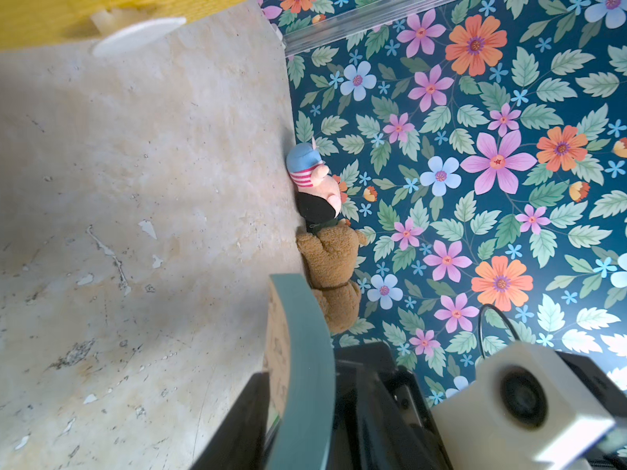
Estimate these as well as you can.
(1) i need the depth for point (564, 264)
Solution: ~22.3in.
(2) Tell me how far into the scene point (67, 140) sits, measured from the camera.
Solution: ~7.4in.
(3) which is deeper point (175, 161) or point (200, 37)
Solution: Point (200, 37).
